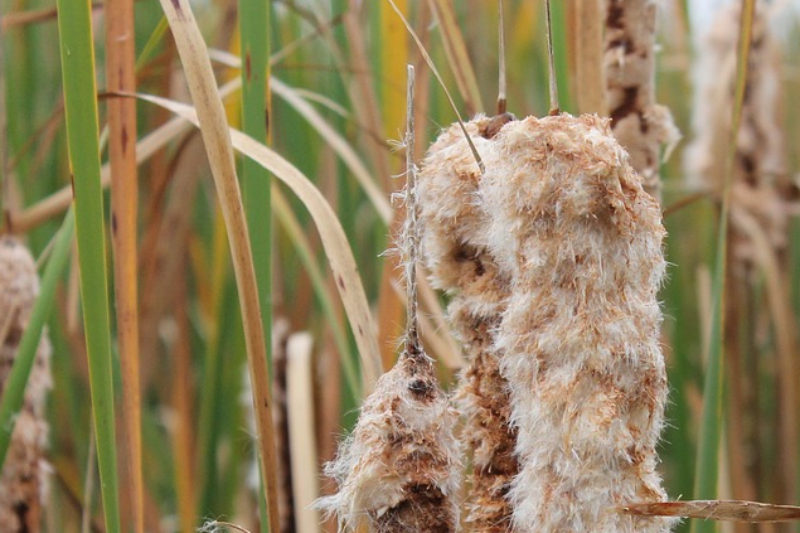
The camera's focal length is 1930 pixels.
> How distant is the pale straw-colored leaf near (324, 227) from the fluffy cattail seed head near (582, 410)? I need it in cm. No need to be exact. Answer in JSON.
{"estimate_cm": 13}
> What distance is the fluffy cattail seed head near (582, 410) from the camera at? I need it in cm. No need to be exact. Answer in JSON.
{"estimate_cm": 48}
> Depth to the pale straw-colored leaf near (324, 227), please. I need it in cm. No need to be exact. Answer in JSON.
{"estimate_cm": 57}
